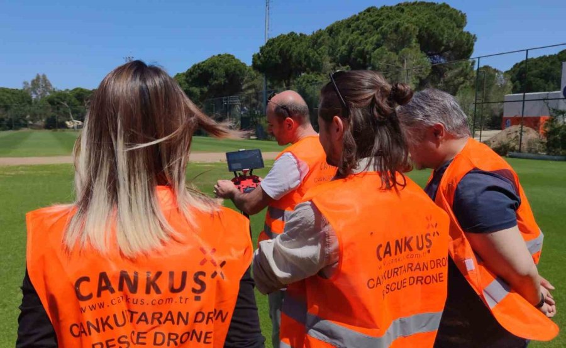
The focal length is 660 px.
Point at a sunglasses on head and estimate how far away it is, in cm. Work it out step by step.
Pixel: (338, 93)
Edges: (332, 73), (347, 117)
Span in pixels = √((347 - 332)² + (117 - 73)²) = 46 px
Real span ≈ 11.9 cm
Depth = focal length × real span / span in pixels = 660 × 11.9 / 46 = 170.7 cm
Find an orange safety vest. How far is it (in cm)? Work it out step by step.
Pixel: (141, 282)
Edges: (34, 286), (243, 273)
Span in pixels = √((243 - 34)² + (286 - 273)²) = 209 px
Real span ≈ 45.5 cm
Depth = focal length × real span / span in pixels = 660 × 45.5 / 209 = 143.7 cm
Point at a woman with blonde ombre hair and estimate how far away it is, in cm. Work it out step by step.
Pixel: (139, 233)
Edges: (134, 344), (142, 63)
Span in pixels = √((142 - 134)² + (344 - 63)²) = 281 px
Real span ≈ 62.5 cm
Depth = focal length × real span / span in pixels = 660 × 62.5 / 281 = 146.8 cm
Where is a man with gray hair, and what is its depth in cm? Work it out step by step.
Pixel: (480, 230)
Edges: (433, 89), (516, 345)
Span in pixels = √((516 - 433)² + (345 - 89)²) = 269 px
Real span ≈ 76.7 cm
Depth = focal length × real span / span in pixels = 660 × 76.7 / 269 = 188.2 cm
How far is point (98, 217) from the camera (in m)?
1.452
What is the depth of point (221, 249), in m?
1.472
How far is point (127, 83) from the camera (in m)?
1.494
